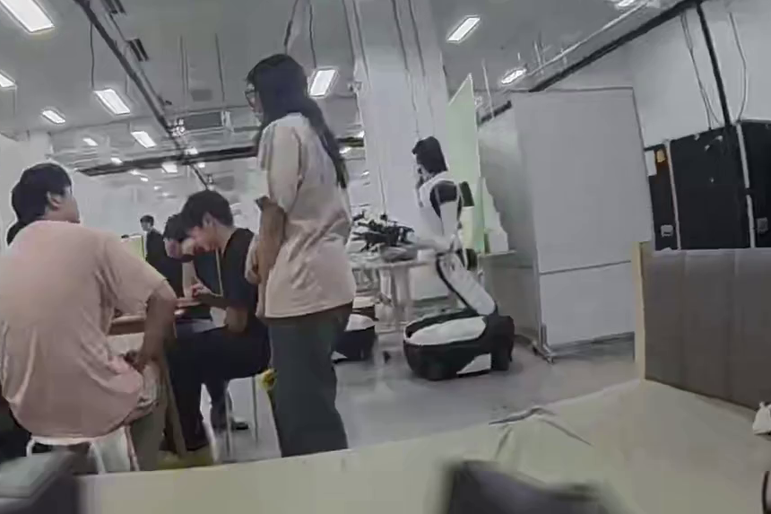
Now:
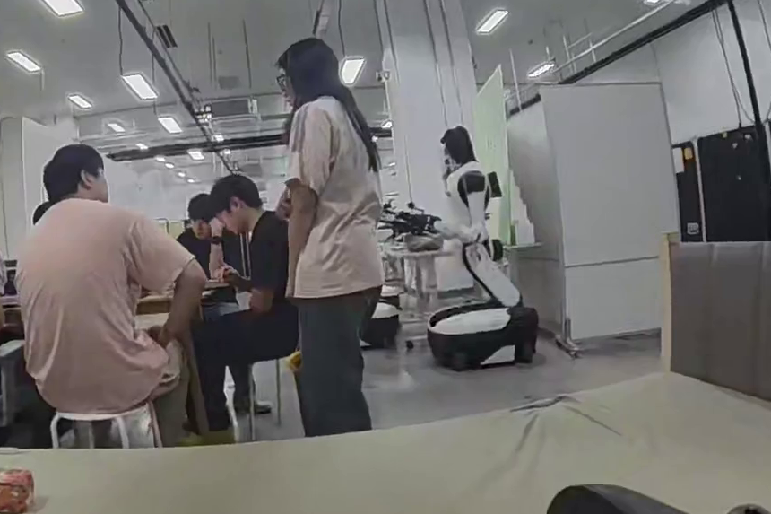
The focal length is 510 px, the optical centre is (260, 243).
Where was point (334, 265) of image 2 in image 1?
[304, 283]
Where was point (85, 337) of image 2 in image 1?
[59, 361]
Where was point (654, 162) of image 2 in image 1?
[627, 166]
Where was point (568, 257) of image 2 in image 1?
[542, 263]
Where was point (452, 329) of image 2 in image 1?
[427, 340]
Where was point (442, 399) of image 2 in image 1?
[420, 410]
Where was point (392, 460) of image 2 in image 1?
[366, 480]
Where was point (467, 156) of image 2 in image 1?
[439, 166]
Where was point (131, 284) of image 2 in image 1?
[104, 306]
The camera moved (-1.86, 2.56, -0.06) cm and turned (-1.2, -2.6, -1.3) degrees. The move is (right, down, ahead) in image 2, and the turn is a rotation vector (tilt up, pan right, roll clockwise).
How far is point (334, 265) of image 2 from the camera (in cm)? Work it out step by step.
Same point in image 1: (304, 283)
Lens distortion: small
Without the rotation = (304, 283) rotated by (1.2, 2.6, 1.3) degrees = (327, 274)
Parallax in y = 274 − 265 = 9 px, too small to triangulate
Depth by eye ≈ 144.2 cm
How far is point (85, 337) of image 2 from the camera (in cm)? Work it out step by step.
Same point in image 1: (59, 361)
Lens distortion: too large to triangulate
Depth by eye ≈ 140.0 cm
